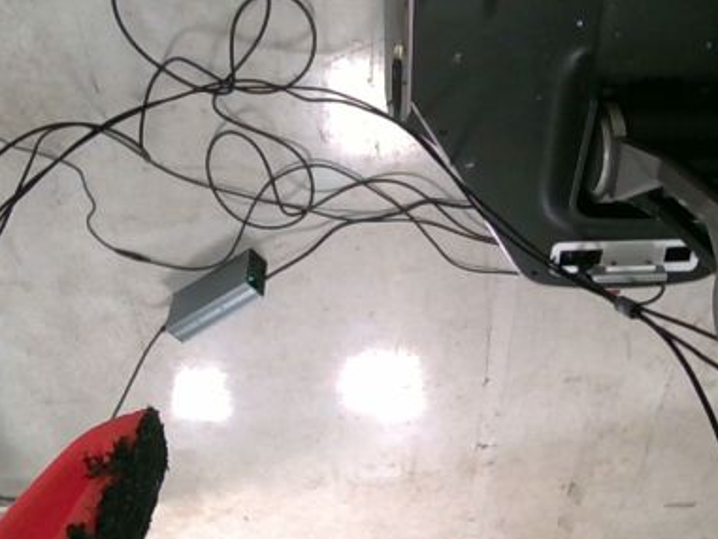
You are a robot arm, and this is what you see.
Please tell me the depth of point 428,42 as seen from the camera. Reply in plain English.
0.85 metres.
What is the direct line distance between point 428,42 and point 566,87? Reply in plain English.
About 0.18 metres apart.
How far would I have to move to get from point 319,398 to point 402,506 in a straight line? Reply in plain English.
About 0.55 metres.
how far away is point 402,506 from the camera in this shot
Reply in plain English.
Looks like 2.10 metres.
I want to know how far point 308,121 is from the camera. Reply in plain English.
The depth is 1.25 metres.
